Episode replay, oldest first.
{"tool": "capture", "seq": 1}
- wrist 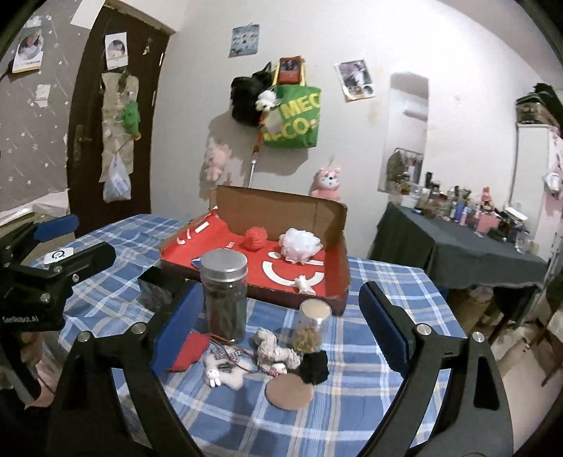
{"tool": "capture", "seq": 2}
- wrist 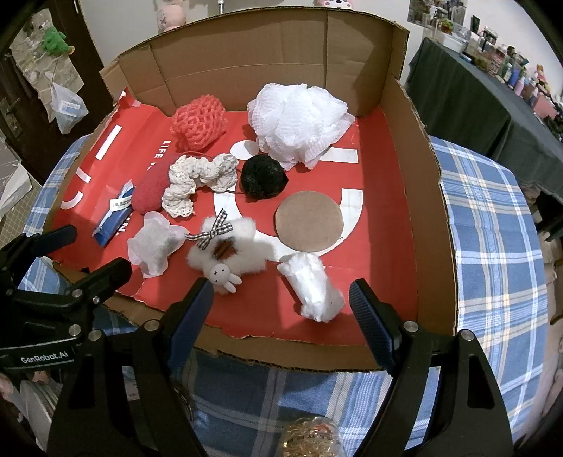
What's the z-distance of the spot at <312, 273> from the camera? 13.8 cm
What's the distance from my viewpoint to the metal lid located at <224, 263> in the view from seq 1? 24.1 cm
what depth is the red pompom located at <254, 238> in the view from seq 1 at 51.5 cm
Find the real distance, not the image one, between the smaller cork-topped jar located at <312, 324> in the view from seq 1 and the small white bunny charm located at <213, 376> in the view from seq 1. 13.5 cm
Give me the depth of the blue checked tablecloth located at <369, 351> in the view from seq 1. 26.3 cm
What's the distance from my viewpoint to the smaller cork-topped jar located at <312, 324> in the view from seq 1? 23.9 cm
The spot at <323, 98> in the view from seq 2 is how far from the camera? 16.5 cm
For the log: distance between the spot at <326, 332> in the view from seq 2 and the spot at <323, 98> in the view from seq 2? 18.7 cm
